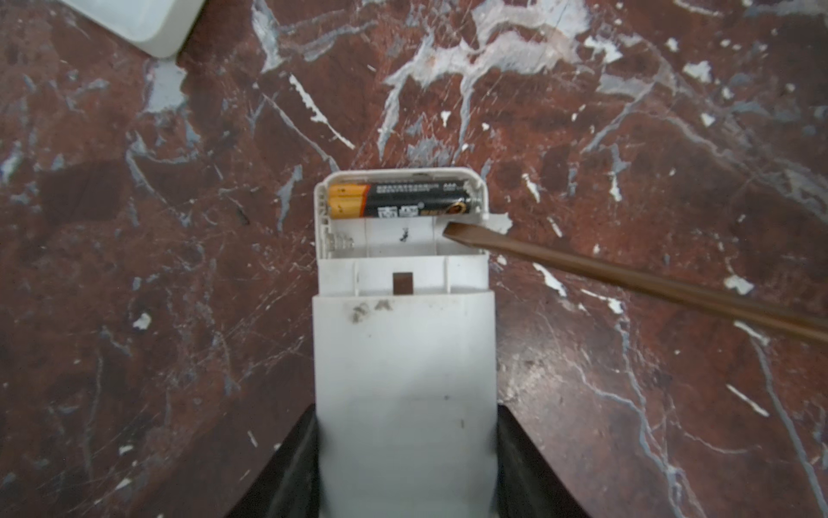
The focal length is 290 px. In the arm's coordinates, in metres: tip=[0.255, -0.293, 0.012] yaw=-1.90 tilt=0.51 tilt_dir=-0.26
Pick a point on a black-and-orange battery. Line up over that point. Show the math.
Black-and-orange battery: pixel (403, 198)
Going straight down, the gripper lands at: (410, 426)
Error right in the picture ~ -0.002 m
Error up in the picture ~ 0.067 m
Picture right, in the arm's axes = (cos(yaw), sin(yaw)) = (cos(-1.90), sin(-1.90)) = (-0.323, -0.946)
Picture up, in the arm's axes = (-sin(yaw), cos(yaw)) = (0.946, -0.323)
Move = error right * picture right + error up * picture up = -0.002 * (-0.323, -0.946) + 0.067 * (0.946, -0.323) = (0.064, -0.020) m
Target = tip + move = (0.255, -0.293) + (0.064, -0.020) = (0.319, -0.313) m
Distance to move = sqrt(0.064**2 + (-0.020)**2) = 0.067 m
Lined up to begin with (within 0.02 m)? 0.067 >= 0.02, so no
